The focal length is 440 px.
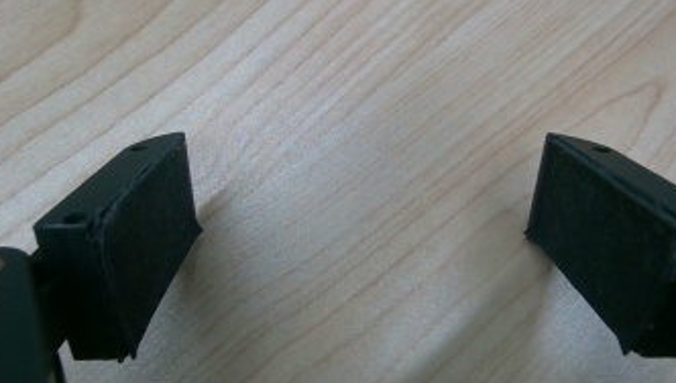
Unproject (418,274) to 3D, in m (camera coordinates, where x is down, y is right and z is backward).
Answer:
(0.019, 0.018, -0.102)

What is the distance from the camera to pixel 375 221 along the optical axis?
0.350 ft

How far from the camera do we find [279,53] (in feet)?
0.408

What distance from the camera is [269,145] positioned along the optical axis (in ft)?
0.372

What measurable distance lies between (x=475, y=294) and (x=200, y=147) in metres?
0.076

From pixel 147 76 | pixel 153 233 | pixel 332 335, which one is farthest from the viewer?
pixel 147 76

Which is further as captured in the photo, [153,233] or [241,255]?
[241,255]

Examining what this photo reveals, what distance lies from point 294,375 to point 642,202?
2.84 inches

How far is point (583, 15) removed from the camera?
134 mm

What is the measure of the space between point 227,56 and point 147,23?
0.027 metres

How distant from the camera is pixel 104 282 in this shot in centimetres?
6.2

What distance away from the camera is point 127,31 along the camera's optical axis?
12.6 cm

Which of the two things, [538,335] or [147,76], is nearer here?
[538,335]

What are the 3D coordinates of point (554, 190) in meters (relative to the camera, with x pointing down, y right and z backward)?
(0.000, 0.045, -0.091)

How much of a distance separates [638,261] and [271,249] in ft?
0.234

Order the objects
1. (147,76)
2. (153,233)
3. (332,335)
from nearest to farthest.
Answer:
(153,233), (332,335), (147,76)

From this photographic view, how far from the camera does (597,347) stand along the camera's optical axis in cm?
9.8

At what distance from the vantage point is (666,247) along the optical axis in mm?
65

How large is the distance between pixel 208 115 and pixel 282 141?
0.070ft

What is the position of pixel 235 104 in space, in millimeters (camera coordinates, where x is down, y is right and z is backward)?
(-23, -28, -118)

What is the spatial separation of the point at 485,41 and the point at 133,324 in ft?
0.381

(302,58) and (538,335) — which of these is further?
(302,58)

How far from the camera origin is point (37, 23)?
0.126 meters
